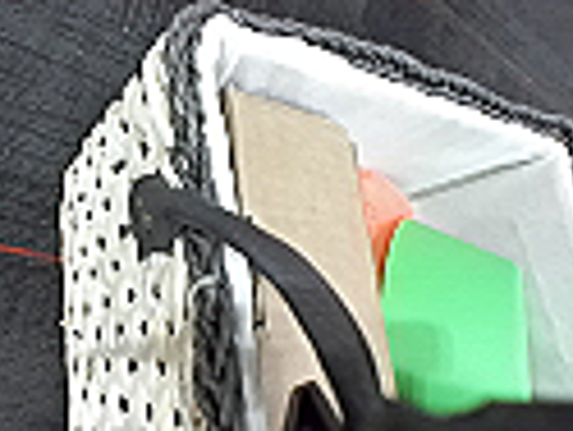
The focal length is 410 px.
Question: What distance is the spot at [547, 84] from the camera at?
[A] 130.6 cm
[B] 75.9 cm
Answer: B

Question: Depth estimate for the spot at [16, 272], please.
[A] 45.1 cm
[B] 27.2 cm
Answer: B

Question: What's the depth of the spot at [543, 93] in this frame?
[A] 114.2 cm
[B] 75.0 cm
Answer: B

Question: distance from camera to the spot at [130, 43]?
[A] 33.2 cm
[B] 12.8 cm
[C] 8.0 cm
[D] 20.6 cm
Answer: A

